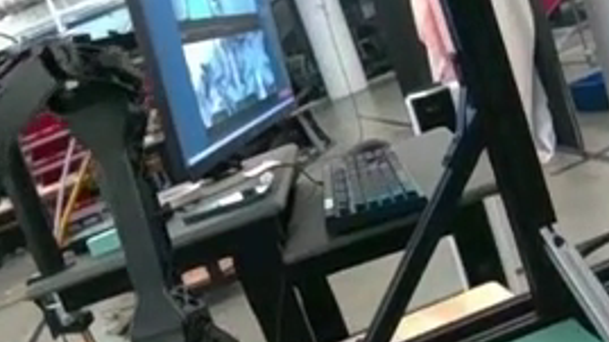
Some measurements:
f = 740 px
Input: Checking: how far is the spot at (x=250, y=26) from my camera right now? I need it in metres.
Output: approximately 1.398m
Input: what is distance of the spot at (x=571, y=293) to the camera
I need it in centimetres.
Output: approximately 72.5cm
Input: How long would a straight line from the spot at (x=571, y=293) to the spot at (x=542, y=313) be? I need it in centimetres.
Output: approximately 3.6cm
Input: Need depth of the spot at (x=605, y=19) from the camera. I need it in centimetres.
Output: approximately 416.7cm
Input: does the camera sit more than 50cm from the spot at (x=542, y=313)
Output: yes
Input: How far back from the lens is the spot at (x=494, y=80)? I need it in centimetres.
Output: approximately 71.0cm
